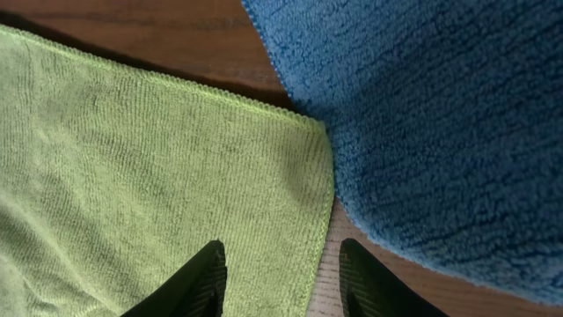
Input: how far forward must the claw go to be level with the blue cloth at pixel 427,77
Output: Roughly 25 millimetres.
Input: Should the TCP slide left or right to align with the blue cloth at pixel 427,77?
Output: Right.
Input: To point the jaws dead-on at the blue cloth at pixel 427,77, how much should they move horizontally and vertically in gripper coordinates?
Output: Right: 49 millimetres, then up: 56 millimetres.
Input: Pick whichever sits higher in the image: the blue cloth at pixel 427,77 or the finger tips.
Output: The blue cloth at pixel 427,77.
